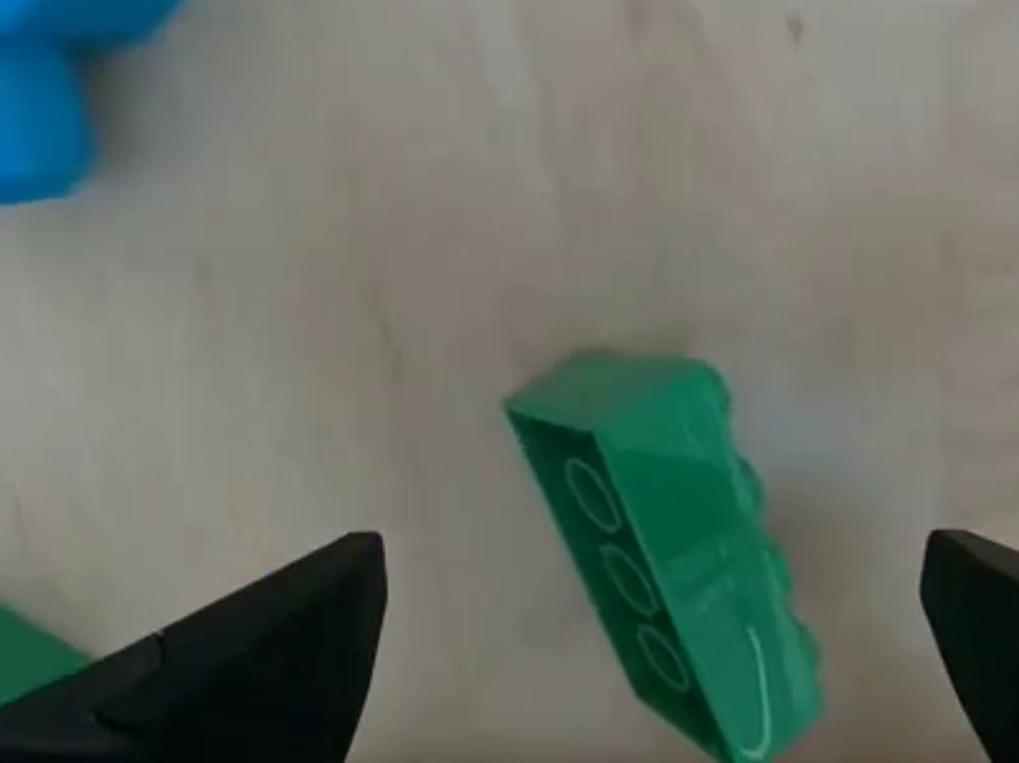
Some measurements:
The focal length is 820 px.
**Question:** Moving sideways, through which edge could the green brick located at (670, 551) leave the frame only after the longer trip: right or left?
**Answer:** Left.

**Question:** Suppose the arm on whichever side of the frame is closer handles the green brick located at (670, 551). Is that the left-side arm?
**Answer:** No.

